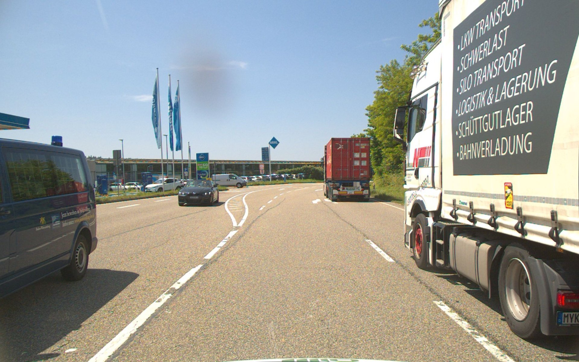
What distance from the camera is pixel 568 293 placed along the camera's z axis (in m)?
4.06

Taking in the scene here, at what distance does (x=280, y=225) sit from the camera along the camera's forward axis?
16096mm

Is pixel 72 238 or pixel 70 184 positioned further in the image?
pixel 70 184

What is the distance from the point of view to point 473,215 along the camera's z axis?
5906 millimetres

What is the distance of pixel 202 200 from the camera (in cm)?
2631

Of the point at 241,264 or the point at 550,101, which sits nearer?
the point at 550,101

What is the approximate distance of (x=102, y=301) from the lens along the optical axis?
598cm

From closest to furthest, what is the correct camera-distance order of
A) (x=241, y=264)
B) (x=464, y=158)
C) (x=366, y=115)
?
1. (x=464, y=158)
2. (x=241, y=264)
3. (x=366, y=115)

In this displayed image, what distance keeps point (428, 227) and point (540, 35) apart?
3964 mm

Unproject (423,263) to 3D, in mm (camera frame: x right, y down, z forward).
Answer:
(2206, 1385, 8299)

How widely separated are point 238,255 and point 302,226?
646 cm

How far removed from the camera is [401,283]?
24.0ft

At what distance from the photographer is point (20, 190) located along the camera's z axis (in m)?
5.06

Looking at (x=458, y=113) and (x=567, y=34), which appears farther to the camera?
(x=458, y=113)

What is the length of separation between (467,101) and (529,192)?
6.57ft

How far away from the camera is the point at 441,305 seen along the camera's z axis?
20.1 feet

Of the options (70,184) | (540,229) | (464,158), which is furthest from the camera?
(70,184)

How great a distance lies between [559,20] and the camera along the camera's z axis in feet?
13.1

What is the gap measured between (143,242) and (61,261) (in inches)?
190

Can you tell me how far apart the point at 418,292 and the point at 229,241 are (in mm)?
6136

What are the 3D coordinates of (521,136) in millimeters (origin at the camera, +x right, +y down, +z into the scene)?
(2153, -378, 4606)

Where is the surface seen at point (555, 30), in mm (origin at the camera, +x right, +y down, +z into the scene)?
(2148, -1158, 4000)

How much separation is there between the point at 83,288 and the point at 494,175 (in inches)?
214
